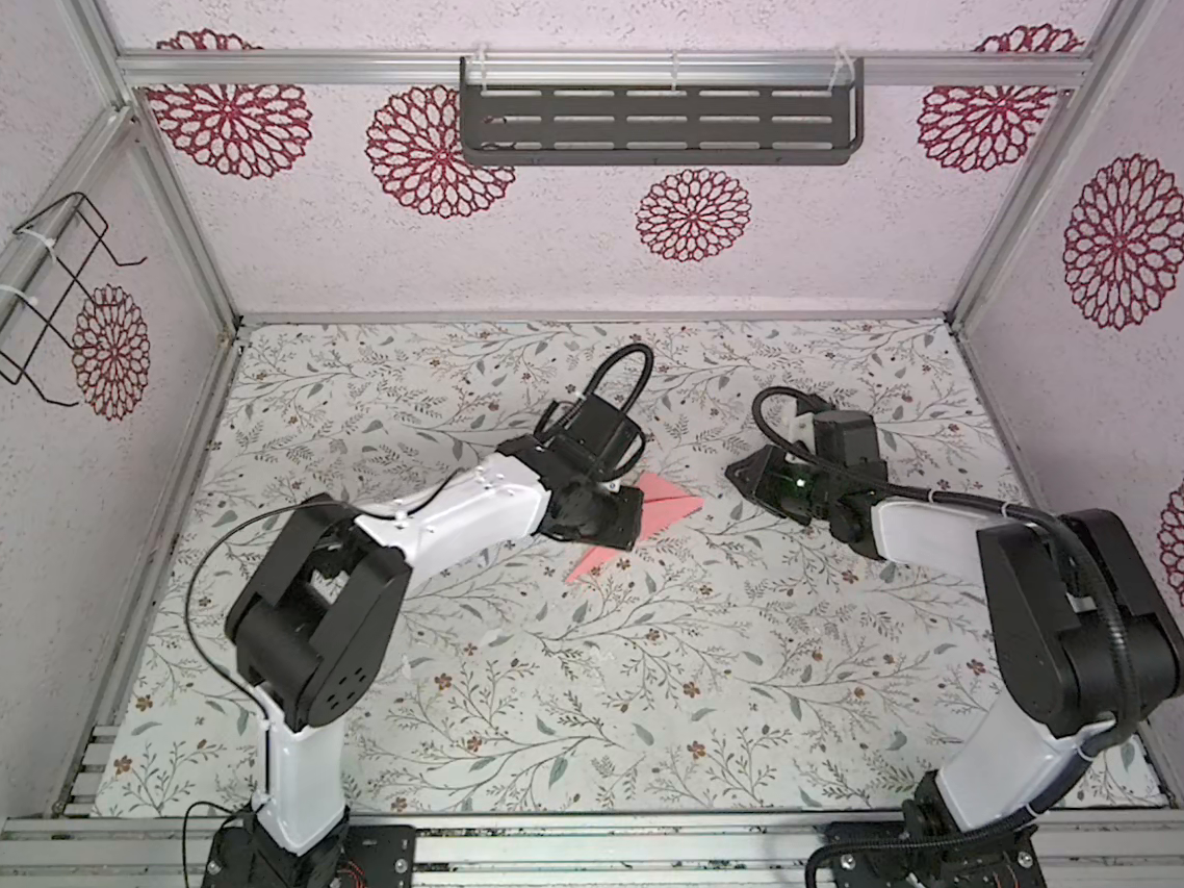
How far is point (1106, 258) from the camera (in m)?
0.965
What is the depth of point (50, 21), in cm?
85.9
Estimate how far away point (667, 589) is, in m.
0.946
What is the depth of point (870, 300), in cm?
128.0
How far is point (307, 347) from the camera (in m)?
1.204
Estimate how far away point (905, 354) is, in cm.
119.5
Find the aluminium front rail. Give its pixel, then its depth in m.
(75, 869), 0.766 m
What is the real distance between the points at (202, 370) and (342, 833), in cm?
79.8
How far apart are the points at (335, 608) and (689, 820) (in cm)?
50.4
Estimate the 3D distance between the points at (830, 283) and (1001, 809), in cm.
81.7
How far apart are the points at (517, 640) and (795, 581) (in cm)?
34.8
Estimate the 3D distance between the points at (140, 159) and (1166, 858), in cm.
141.7
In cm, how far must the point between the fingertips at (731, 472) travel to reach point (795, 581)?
15.3
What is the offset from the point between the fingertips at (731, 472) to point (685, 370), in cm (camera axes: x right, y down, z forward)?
-2.9, -13.5, 19.2
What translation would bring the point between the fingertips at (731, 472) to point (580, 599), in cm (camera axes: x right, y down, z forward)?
-19.5, 14.9, -4.8
